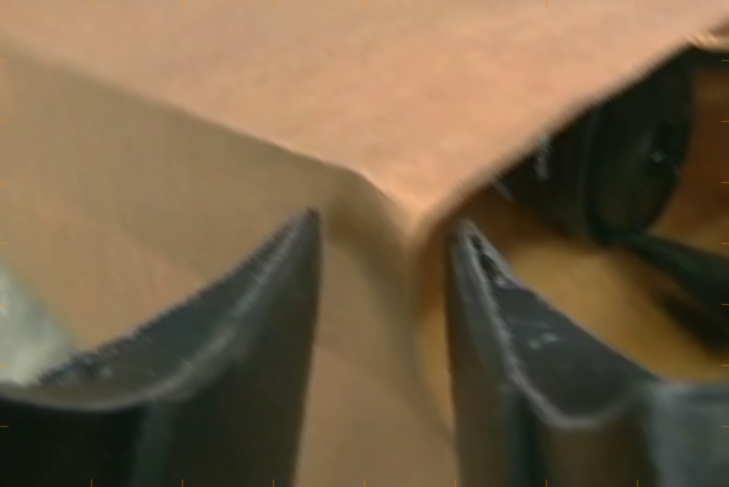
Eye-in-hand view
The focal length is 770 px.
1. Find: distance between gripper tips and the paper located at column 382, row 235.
0.9 cm
